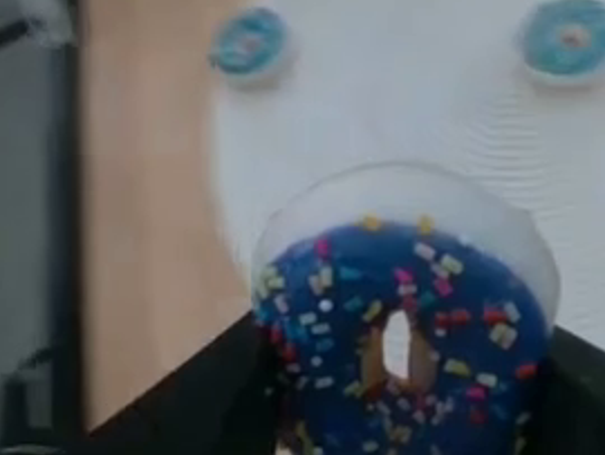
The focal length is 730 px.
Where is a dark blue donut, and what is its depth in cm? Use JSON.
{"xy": [408, 449], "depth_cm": 10.0}
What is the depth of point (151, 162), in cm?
46.3
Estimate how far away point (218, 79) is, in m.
0.464
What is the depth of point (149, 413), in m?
0.073
